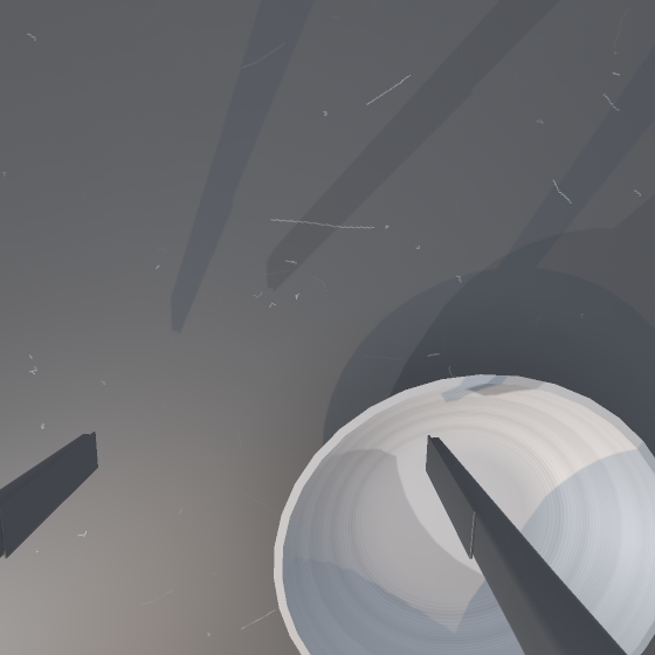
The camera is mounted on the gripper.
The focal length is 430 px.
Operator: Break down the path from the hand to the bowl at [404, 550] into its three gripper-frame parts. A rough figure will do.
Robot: Right by 0.05 m, down by 0.06 m and forward by 0.03 m.
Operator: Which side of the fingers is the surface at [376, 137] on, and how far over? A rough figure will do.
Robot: Right by 0.04 m.
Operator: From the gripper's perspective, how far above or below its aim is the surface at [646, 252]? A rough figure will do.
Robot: Up by 0.06 m.
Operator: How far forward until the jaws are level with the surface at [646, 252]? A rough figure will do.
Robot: Approx. 0.03 m.
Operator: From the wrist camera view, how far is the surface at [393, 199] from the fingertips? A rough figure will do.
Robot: Approx. 0.10 m.
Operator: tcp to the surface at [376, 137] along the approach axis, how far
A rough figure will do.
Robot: Approx. 0.03 m.
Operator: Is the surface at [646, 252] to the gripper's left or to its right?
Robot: Right.
